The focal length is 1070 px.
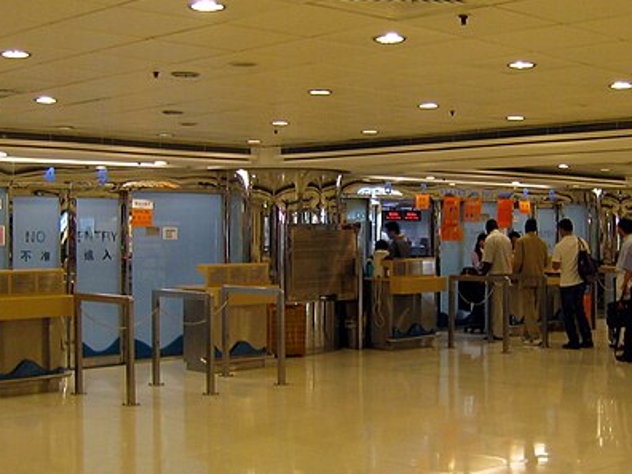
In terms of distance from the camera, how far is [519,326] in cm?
1487

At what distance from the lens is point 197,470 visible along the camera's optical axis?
22.2 ft

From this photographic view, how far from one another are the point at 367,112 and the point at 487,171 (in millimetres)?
7402

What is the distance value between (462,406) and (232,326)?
3.67 m

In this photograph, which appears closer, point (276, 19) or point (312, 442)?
point (276, 19)

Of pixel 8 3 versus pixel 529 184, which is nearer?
pixel 8 3

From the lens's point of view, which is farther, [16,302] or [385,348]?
[385,348]

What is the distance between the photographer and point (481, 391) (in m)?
9.71

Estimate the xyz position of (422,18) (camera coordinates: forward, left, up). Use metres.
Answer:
(5.75, -0.58, 1.19)

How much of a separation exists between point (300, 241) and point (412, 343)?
6.58ft

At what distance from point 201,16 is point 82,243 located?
8.22 m

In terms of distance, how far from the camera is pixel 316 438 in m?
7.72

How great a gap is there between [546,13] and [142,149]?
27.6ft

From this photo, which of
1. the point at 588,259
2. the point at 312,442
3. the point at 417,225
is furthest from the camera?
the point at 417,225

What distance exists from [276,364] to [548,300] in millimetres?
4224

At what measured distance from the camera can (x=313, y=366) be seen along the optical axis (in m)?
12.1

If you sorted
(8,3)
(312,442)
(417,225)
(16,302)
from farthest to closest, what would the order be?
(417,225)
(16,302)
(312,442)
(8,3)

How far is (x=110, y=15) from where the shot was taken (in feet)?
19.0

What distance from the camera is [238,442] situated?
7.63 meters

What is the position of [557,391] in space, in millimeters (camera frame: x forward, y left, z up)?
(9564, -2195, -1408)

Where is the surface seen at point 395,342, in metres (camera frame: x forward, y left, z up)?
(13.52, -1.01, -1.34)

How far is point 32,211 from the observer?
1324 centimetres

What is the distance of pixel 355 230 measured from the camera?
13630 mm
